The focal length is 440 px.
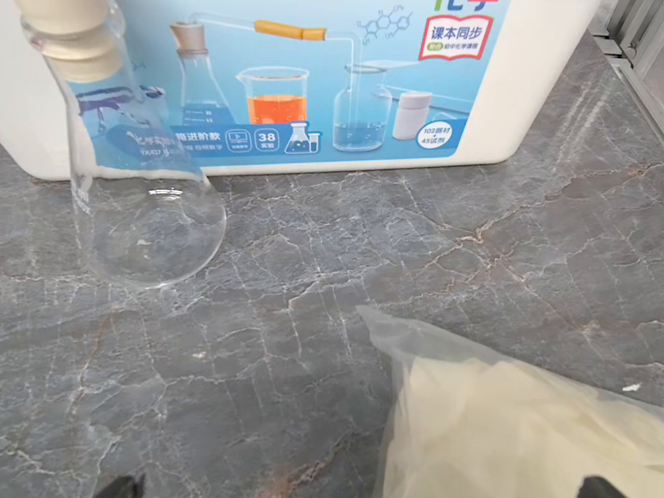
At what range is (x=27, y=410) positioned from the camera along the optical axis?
17.7 cm

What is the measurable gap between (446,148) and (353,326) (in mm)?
113

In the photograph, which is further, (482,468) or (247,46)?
(247,46)

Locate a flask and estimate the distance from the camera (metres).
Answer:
[140,155], 0.192 metres

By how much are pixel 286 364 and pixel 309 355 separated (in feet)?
0.034

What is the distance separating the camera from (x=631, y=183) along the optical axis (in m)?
0.272

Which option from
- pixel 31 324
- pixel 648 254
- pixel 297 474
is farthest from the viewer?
pixel 648 254

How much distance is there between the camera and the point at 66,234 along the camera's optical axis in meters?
0.226

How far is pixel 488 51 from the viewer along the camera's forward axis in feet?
0.662

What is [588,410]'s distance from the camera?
0.522ft

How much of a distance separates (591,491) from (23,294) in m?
0.229

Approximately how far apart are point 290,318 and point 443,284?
0.079m

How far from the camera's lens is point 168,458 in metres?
0.170

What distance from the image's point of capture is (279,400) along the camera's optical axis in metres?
0.184

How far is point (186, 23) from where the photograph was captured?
171 mm

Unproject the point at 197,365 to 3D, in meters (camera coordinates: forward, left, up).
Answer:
(0.191, 0.058, -0.047)

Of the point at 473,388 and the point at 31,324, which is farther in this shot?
the point at 31,324

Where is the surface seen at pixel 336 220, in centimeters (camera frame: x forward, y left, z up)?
(24.0, -0.3, 1.5)
